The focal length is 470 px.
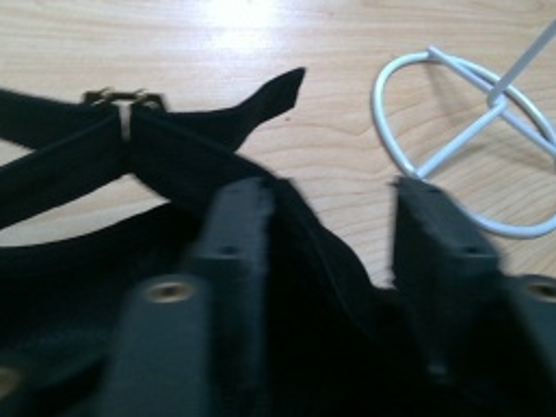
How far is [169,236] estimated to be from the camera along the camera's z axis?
0.174 m

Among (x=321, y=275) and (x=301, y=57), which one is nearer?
(x=321, y=275)

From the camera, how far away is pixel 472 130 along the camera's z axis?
0.250 m

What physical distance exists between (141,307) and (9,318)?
97 millimetres

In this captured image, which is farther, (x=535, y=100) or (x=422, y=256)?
(x=535, y=100)

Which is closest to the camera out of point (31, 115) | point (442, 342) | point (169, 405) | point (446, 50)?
point (169, 405)

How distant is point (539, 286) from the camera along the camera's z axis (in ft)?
0.231

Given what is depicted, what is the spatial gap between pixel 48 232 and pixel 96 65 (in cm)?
9.0

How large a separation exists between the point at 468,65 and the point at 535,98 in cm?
5.8

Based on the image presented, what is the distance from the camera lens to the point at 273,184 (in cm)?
10.3

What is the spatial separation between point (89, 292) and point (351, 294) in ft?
0.329

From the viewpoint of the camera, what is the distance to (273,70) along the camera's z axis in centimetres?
25.8

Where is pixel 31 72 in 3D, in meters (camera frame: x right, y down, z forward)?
(-0.110, -0.061, 0.207)

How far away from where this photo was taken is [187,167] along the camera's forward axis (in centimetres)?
11.4

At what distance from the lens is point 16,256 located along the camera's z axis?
15.6cm

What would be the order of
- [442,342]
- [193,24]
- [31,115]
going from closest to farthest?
[442,342]
[31,115]
[193,24]

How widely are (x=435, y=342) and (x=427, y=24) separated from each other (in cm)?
31.1

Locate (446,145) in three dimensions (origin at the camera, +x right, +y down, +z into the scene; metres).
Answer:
(0.091, -0.034, 0.251)

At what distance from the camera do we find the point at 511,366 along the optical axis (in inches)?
2.58

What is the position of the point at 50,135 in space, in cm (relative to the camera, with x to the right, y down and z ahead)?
(-5.5, -1.8, 11.4)

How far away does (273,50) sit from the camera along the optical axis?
0.267m

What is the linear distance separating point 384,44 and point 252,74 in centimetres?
10.6
